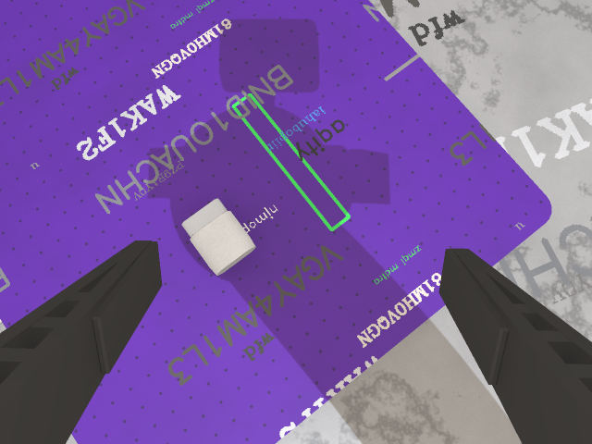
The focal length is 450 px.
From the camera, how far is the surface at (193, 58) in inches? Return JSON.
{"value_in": 10.3}
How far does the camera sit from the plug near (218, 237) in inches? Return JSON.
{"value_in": 9.1}
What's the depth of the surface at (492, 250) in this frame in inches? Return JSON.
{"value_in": 9.4}
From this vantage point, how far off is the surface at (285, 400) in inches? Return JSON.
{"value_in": 8.9}
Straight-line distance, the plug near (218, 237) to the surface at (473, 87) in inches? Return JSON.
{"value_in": 6.6}
